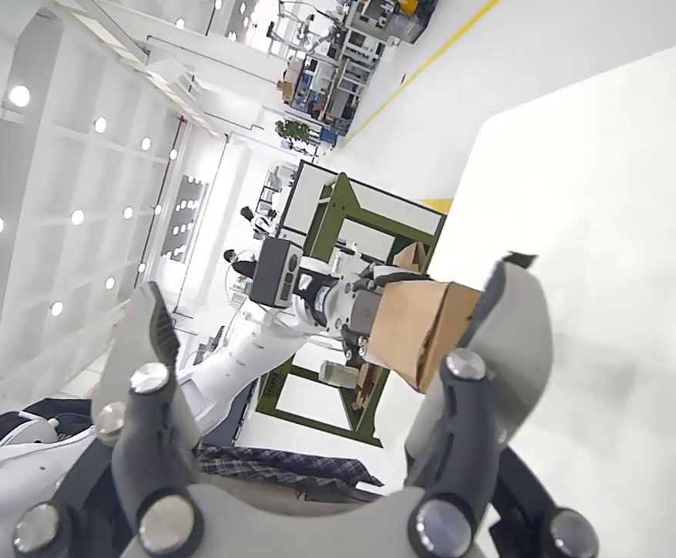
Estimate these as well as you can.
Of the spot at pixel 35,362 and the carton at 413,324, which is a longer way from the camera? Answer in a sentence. The spot at pixel 35,362 is further.
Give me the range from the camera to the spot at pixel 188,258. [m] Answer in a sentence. It's about 5.41 meters away.
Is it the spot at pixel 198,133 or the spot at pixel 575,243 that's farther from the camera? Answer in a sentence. The spot at pixel 198,133 is deeper.
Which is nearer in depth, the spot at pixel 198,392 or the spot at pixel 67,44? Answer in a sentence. The spot at pixel 198,392 is closest.
